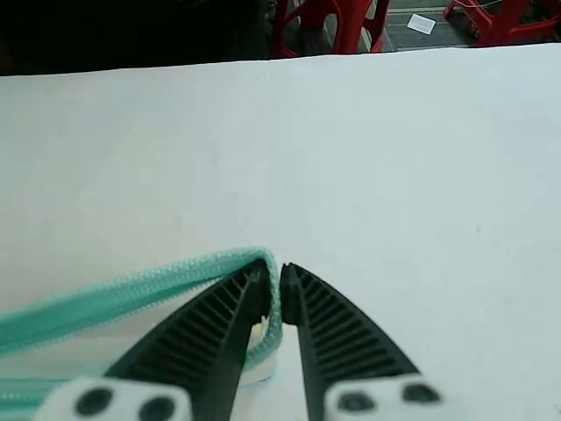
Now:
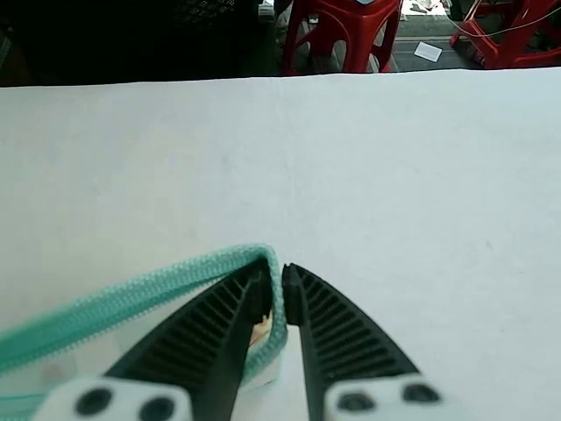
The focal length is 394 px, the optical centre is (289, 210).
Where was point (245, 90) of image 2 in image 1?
[232, 77]
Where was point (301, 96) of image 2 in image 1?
[289, 82]
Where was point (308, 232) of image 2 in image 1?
[299, 223]
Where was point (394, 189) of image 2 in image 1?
[385, 176]
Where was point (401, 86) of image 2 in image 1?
[391, 69]
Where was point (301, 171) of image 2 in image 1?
[292, 160]
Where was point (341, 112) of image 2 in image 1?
[331, 98]
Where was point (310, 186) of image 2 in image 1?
[301, 175]
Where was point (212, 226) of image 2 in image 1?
[203, 219]
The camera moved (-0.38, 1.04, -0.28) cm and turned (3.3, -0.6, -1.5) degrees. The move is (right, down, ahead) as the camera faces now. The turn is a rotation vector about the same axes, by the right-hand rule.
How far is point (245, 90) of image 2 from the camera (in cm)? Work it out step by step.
Match in image 1: (232, 77)
Lens distortion: small
Corrected for the turn = (232, 77) rotated by (-3.3, 0.6, 1.5) degrees = (240, 101)
Parallax in y = 101 − 90 = 11 px
Pixels from centre = 101 − 210 = -109 px
Depth = (focal length × move down − pixels from centre × move ahead) / parallax = (394 × 1.04 − (-109) × (-0.28)) / 11 = (409.76 − 30.52) / 11 = 379.24 / 11 = 34.5 cm
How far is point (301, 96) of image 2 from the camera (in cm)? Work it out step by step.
Match in image 1: (289, 82)
Lens distortion: small
Corrected for the turn = (289, 82) rotated by (-3.3, 0.6, 1.5) degrees = (296, 107)
Parallax in y = 107 − 96 = 11 px
Pixels from centre = 107 − 210 = -103 px
Depth = (focal length × move down − pixels from centre × move ahead) / parallax = (394 × 1.04 − (-103) × (-0.28)) / 11 = (409.76 − 28.84) / 11 = 380.92 / 11 = 34.6 cm
